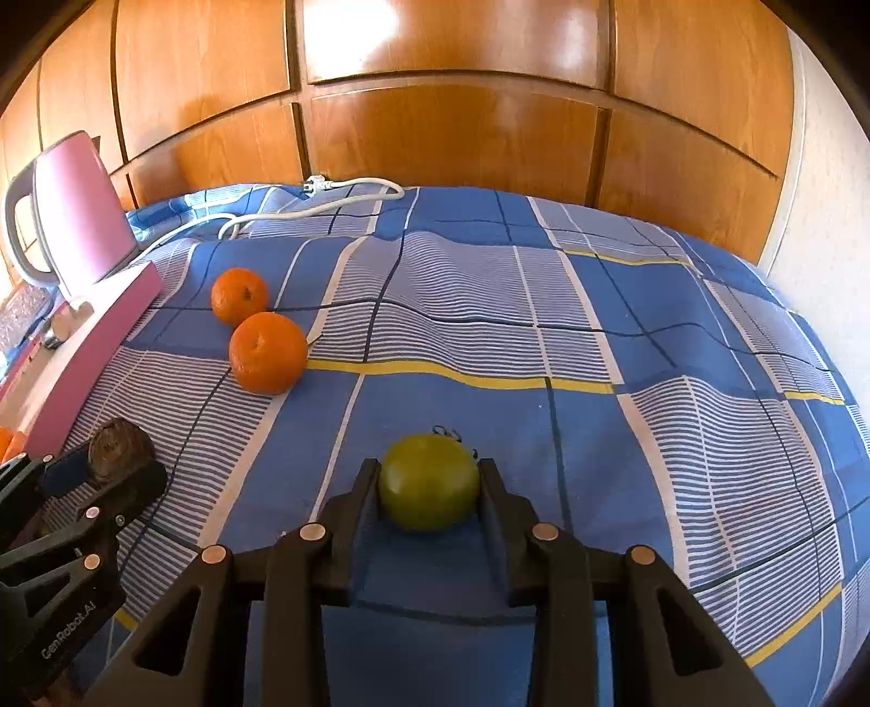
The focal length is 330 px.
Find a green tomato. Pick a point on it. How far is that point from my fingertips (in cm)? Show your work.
Where the fingertips would meet: at (430, 471), depth ≈ 12.9 cm
Green tomato: at (429, 481), depth ≈ 9.8 cm
Forward = object depth - fingertip depth = 9.8 - 12.9 = -3.1 cm
Right of the fingertips ≈ -0.1 cm
Down from the fingertips ≈ -0.6 cm
Total distance = √(forward² + right² + down²) = √((-3.1)² + (-0.1)² + (-0.6)²) = 3.2 cm
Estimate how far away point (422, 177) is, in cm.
37.6
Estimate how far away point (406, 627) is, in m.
0.08
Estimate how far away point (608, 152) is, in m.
0.31
